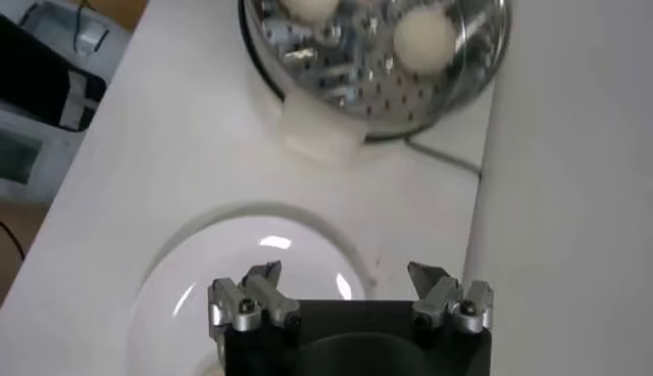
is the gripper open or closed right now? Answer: the gripper is open.
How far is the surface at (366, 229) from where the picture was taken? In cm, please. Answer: 51.9 cm.
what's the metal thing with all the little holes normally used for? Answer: steaming food
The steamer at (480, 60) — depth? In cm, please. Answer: Looks like 36.9 cm.
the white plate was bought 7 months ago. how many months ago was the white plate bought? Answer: the white plate was bought 7 months ago.
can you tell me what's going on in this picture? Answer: a robot gripper is over a white table with a white plate and a shiny metal steamer holding round white buns.
